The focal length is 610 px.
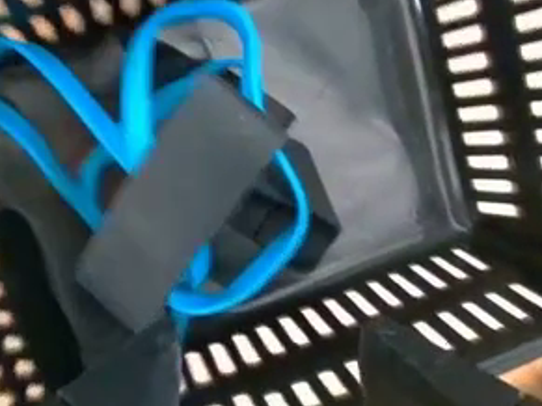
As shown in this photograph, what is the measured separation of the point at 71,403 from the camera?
0.222 ft

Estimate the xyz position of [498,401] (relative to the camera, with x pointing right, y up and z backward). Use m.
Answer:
(0.028, -0.024, -0.075)

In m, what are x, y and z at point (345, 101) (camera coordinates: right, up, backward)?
(0.020, 0.028, -0.174)

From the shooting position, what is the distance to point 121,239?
0.401 ft

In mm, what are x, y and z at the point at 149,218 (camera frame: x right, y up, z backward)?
(-25, -3, -121)

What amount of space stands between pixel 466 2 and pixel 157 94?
8.3 centimetres

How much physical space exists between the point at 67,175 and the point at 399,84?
3.76 inches

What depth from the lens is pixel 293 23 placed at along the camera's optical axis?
0.167m

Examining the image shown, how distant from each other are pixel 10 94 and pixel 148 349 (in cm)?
9.0

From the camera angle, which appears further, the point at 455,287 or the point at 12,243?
the point at 455,287

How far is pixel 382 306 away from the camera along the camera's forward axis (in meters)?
0.164

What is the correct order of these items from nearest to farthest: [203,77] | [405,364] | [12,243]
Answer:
[405,364], [203,77], [12,243]

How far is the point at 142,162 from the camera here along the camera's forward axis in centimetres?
12.2

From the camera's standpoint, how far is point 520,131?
6.31 inches

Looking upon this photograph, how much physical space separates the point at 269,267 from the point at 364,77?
67 millimetres

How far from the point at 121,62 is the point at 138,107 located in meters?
0.032

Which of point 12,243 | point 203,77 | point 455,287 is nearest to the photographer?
point 203,77

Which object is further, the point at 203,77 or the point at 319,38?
the point at 319,38

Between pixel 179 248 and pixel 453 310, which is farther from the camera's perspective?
pixel 453 310

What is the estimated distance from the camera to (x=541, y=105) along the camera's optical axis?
0.152 m

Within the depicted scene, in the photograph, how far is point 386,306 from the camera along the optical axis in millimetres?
164

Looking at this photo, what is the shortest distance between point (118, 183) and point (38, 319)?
40 mm

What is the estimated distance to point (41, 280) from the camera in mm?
147
